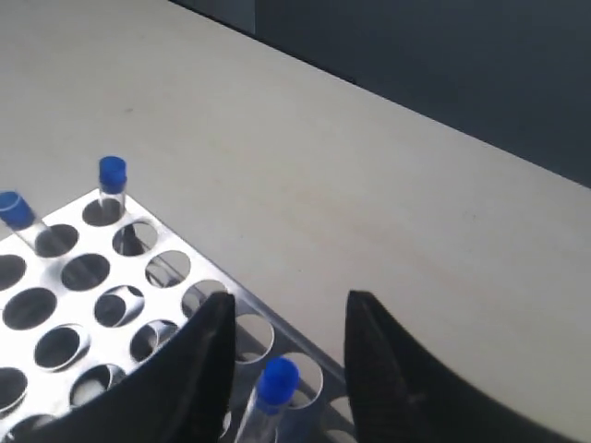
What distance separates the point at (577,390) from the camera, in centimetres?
26.5cm.

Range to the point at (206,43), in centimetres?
55.9cm.

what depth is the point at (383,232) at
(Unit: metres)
0.347m.

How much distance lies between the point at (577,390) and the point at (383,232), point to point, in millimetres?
153mm.

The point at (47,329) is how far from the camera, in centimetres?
18.8cm.

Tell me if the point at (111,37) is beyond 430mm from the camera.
Yes.

